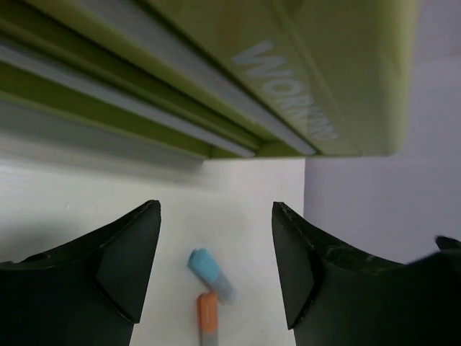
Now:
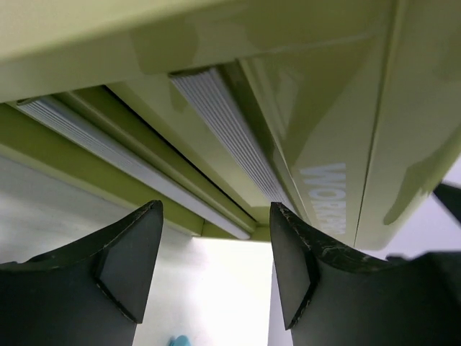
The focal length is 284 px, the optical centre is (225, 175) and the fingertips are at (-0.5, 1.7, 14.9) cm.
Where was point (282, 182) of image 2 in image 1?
[241, 86]
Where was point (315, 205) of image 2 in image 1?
[282, 105]
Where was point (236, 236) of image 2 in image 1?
[243, 155]
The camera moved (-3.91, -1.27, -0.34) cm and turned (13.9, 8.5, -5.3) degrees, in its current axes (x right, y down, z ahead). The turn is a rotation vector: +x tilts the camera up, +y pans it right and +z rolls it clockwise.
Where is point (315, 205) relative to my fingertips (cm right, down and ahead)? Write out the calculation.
Match in image 1: (282, 105)
Lens distortion: small
With the camera's turn undone = (282, 105) rotated by (-13.9, -8.5, 5.3) degrees = (241, 179)
Disparity in x = 241 − 315 = -74 px
Pixels from centre = 241 − 225 = 16 px
Depth = (focal length × move right − pixels from centre × move ahead) ÷ disparity = (284 × (-3.91) − 16 × (-0.34)) ÷ (-74) = (-1110.44 − (-5.44)) ÷ (-74) = -1105 ÷ (-74) = 14.9 cm
Right of the camera = (x − centre x) × depth ÷ focal length = (315 − 225) × 14.9 ÷ 284 = 4.7 cm
Down from the camera = (y − centre y) × depth ÷ focal length = (205 − 175) × 14.9 ÷ 284 = 1.6 cm
From the fingertips = (right, down, depth) − fingertips = (4.7, 1.6, 14.9) − (-0.5, 1.7, 14.9) = (5.2, -0.1, 0.0) cm
Between the fingers? no
